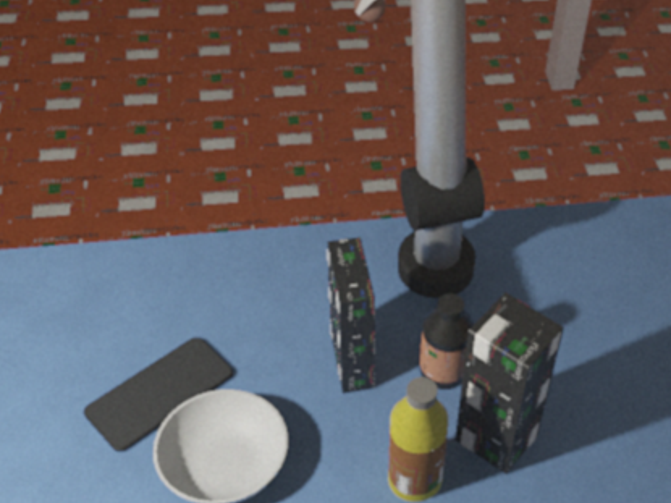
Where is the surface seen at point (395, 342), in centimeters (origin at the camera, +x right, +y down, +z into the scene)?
(7.3, 11.1, 123.4)

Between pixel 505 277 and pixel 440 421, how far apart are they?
1.142 feet

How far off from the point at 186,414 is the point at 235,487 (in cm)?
9.9

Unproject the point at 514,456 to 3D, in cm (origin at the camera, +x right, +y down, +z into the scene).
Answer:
(19.8, 22.7, 109.7)

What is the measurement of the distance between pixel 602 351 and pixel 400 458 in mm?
331

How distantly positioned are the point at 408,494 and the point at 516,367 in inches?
8.19

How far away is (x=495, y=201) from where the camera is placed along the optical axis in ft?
7.732

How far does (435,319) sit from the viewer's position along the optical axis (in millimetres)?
1123

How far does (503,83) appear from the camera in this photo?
8.694 ft

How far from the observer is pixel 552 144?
248.7cm

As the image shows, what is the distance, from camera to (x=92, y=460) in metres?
1.139

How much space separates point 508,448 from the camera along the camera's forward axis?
1.069m

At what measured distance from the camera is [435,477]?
106.4 cm

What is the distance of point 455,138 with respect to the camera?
1133 millimetres

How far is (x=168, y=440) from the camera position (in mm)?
1123

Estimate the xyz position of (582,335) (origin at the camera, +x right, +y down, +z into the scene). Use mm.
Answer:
(308, 105, 1232)
